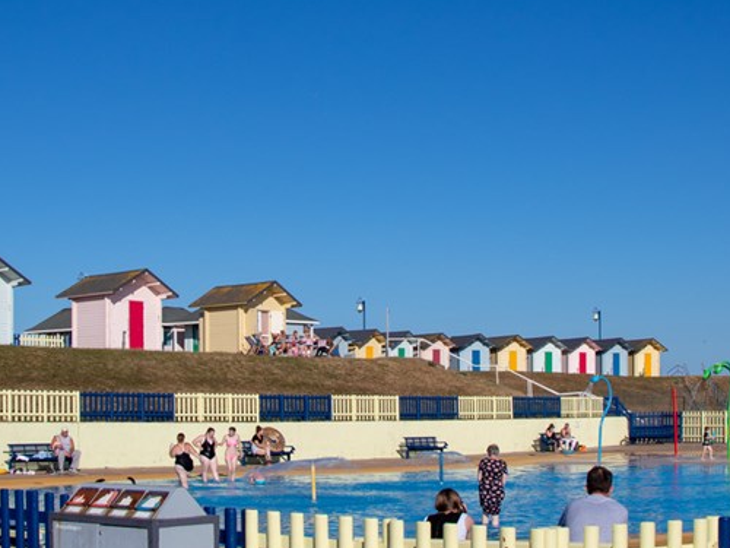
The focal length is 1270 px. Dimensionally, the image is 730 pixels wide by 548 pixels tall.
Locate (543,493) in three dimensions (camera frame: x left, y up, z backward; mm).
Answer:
(-4131, -5067, -29263)

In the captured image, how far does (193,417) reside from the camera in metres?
35.7

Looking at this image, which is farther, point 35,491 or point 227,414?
point 227,414

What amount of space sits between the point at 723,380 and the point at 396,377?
24421 mm

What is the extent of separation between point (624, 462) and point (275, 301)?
26080 millimetres

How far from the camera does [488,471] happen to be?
16506 millimetres

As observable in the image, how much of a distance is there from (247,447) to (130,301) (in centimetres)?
2278

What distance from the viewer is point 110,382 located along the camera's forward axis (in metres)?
45.9

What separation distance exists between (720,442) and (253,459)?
20.2 m

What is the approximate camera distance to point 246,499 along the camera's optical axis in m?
26.3

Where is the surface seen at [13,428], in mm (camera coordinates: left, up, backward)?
(8594, -3791, -30782)

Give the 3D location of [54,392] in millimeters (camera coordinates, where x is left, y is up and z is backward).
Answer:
(8057, -3075, -32694)

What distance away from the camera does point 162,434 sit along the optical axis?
33813mm

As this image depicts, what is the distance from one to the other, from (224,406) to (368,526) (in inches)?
1124

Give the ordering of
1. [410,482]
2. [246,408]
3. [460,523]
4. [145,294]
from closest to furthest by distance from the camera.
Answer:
[460,523] → [410,482] → [246,408] → [145,294]

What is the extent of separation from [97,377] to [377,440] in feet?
40.0

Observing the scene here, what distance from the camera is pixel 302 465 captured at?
3396 centimetres

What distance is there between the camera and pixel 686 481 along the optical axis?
32.3 metres

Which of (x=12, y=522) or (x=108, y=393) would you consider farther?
(x=108, y=393)

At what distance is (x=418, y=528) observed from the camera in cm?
838

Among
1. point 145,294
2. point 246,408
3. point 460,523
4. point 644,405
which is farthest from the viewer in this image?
point 644,405

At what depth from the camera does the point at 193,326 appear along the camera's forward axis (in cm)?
7224

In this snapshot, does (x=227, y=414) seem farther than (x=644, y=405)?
No
